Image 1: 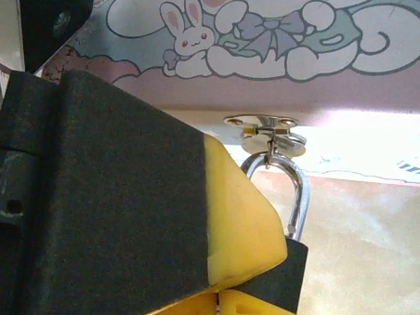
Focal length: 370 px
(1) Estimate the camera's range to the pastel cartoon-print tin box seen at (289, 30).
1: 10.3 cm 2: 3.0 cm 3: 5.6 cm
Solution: 1
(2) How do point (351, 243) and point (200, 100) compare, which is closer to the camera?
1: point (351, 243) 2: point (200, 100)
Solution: 2
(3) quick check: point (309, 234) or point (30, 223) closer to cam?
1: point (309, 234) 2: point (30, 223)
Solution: 2
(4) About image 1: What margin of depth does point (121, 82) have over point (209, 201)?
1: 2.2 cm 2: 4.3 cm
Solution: 2
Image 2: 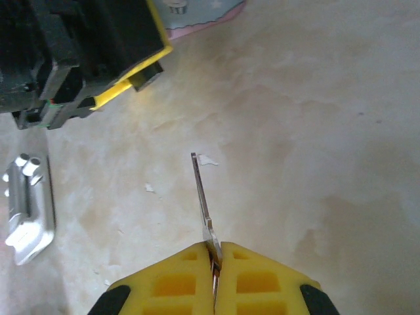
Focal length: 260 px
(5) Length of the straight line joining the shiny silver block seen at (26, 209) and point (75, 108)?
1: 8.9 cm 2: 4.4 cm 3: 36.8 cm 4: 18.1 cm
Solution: 4
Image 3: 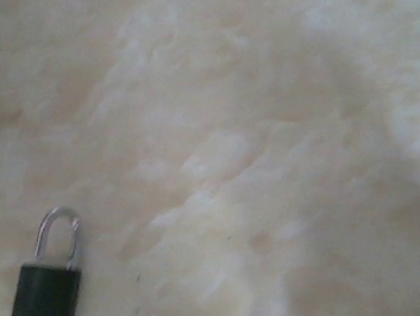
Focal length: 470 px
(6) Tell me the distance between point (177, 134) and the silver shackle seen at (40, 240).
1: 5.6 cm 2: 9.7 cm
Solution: 2
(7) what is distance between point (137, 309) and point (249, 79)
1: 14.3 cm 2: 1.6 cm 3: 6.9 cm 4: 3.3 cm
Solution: 1
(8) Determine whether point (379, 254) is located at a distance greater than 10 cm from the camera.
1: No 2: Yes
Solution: 2
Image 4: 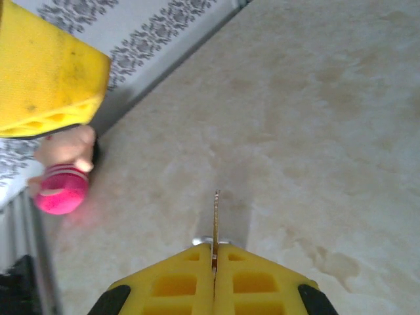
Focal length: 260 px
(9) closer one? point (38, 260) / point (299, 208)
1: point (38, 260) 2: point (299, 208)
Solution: 2
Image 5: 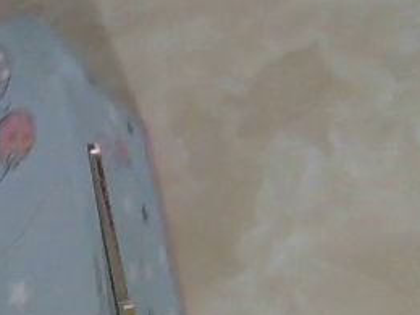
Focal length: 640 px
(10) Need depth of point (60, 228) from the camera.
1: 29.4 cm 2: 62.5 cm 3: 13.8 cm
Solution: 3
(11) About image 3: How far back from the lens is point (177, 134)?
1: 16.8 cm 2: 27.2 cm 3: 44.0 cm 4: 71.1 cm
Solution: 2
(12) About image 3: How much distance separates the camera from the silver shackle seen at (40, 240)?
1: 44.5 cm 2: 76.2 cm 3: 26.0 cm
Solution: 3
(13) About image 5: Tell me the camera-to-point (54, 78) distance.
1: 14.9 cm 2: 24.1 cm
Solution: 1
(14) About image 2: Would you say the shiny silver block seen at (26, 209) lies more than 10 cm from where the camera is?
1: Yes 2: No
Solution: 1
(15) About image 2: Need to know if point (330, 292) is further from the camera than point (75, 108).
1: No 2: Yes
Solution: 1
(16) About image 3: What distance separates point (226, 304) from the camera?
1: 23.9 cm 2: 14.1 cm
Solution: 1
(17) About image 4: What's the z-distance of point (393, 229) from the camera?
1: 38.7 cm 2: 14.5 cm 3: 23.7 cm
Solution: 3
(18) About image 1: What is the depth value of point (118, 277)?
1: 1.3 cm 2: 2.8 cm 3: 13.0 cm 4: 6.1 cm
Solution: 4
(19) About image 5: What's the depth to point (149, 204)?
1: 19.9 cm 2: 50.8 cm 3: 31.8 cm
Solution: 1
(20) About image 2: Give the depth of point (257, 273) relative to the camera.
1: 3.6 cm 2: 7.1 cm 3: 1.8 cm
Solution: 2
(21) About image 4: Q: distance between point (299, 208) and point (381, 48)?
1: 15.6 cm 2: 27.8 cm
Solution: 2
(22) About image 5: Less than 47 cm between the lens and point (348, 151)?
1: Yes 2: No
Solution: 1
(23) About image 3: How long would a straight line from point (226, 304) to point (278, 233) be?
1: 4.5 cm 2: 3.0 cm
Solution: 1
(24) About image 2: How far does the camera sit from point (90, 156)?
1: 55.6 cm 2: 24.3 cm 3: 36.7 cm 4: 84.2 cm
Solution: 2
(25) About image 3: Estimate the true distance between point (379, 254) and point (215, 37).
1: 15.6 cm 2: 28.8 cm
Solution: 1
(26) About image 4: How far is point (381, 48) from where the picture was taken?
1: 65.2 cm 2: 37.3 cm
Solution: 2
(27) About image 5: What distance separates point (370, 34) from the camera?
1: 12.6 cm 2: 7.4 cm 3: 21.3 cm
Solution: 3
